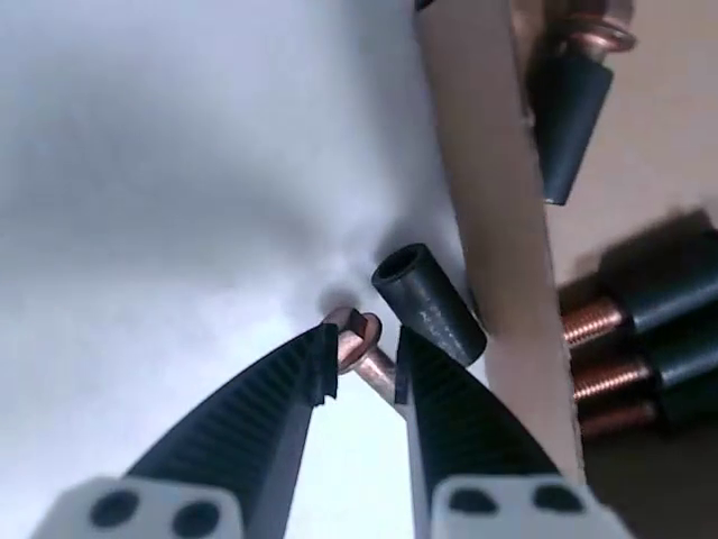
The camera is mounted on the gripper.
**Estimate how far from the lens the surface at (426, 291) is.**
about 5.6 in

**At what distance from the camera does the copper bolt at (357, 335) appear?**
about 5.6 in

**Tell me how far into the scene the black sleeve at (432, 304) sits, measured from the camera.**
about 5.7 in

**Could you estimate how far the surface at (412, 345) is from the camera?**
about 5.1 in

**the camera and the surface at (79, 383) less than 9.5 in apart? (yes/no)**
yes

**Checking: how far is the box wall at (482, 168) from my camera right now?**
about 5.2 in

